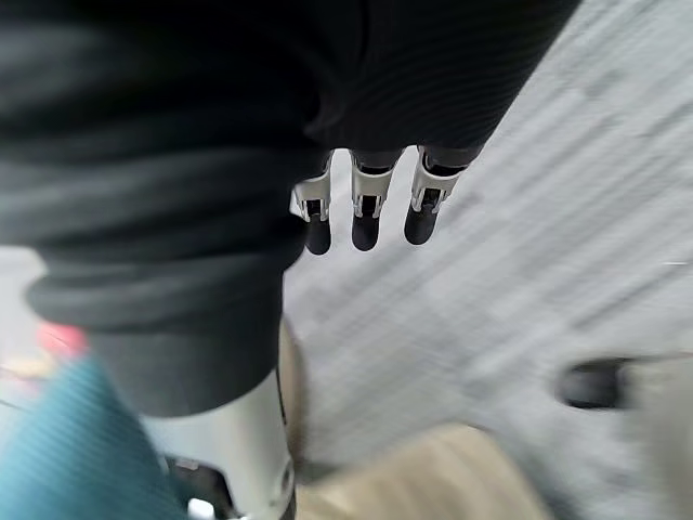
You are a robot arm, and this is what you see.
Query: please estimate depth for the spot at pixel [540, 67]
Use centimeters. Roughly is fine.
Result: About 58 cm from the camera.
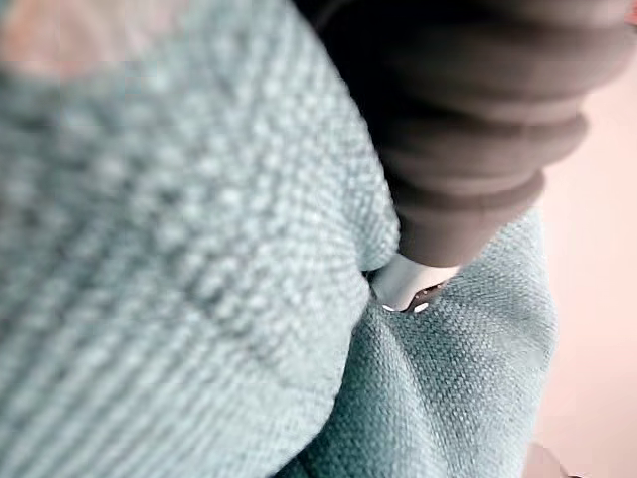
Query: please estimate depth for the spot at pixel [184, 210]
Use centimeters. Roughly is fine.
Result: About 5 cm from the camera.
